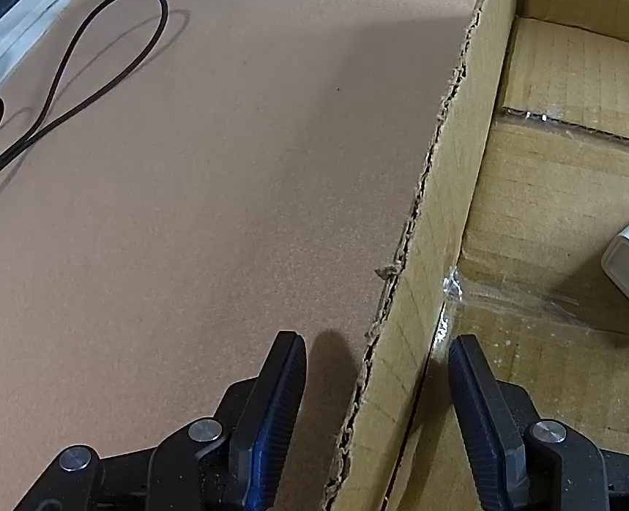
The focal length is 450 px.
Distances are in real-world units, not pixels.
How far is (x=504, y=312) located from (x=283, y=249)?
8.0 cm

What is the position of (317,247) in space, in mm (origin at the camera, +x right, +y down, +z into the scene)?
(1, -3, 163)

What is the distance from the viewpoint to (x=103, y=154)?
21.5 cm

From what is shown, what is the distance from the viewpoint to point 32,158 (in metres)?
0.231

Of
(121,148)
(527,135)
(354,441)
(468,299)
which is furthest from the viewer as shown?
(121,148)

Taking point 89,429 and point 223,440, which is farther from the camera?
point 89,429

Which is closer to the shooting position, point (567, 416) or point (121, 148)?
point (567, 416)

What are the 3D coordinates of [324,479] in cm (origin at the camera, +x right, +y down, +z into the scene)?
(0.1, 6.8, 12.6)

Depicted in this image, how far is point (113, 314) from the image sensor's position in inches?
6.64

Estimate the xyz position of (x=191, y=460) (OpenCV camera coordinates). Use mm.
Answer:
(-24, 38, 76)

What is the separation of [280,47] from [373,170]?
10.3 cm

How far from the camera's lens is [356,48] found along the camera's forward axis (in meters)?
0.211

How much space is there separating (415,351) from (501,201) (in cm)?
7.5

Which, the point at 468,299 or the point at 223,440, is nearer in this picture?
the point at 223,440

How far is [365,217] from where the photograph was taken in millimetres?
165

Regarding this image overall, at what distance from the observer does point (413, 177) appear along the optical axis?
0.552ft

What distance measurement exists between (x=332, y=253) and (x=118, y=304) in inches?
3.51

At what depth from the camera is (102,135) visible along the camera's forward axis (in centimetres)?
22.3

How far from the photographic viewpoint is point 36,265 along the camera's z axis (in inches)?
7.51

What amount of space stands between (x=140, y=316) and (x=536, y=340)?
0.461 feet

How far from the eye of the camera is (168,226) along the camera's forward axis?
18.3 cm

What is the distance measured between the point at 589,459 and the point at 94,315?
0.175 metres

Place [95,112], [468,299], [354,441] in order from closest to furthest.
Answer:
[354,441]
[468,299]
[95,112]
